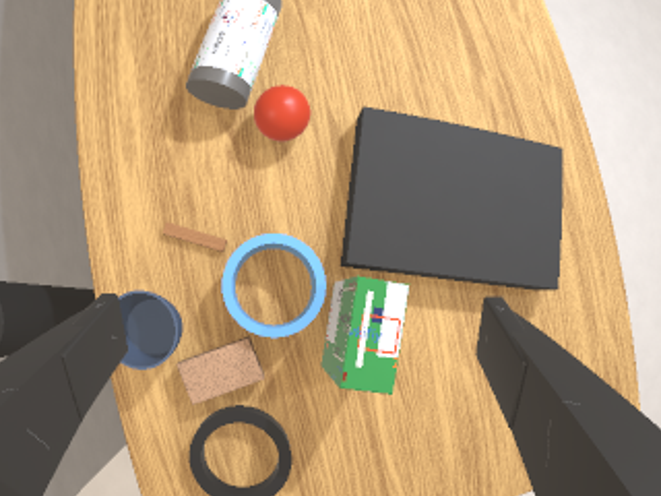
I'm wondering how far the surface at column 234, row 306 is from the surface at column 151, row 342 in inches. 4.0
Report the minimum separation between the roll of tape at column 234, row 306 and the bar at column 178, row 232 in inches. 0.5
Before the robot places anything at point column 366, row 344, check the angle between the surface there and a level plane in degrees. 0
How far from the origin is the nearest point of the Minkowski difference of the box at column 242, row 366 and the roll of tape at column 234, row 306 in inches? 0.3
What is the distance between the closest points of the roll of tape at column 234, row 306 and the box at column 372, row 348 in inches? 0.5
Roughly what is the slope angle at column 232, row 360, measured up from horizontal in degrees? 0
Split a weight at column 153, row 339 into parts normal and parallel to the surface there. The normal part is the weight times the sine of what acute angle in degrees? 90
